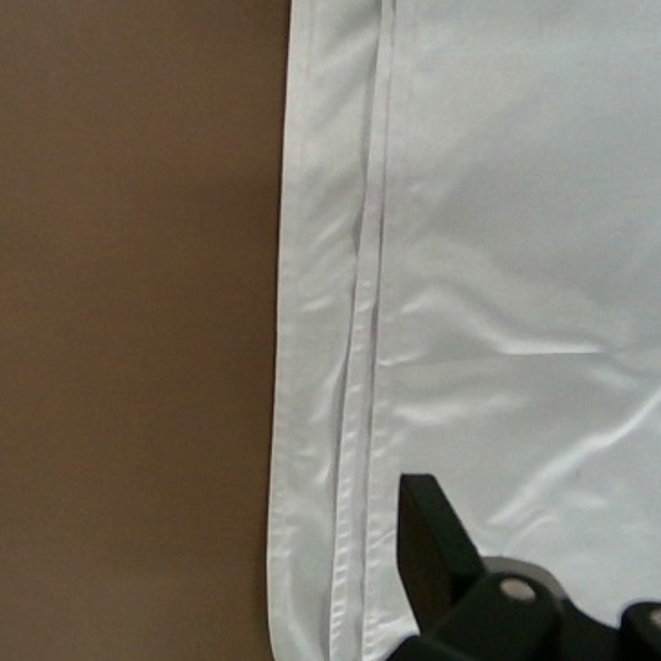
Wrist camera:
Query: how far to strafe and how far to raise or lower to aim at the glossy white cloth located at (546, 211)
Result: Slide 17.3cm right and 6.0cm up.
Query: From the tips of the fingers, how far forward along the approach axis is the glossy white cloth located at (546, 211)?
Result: I'd say 21.0cm.
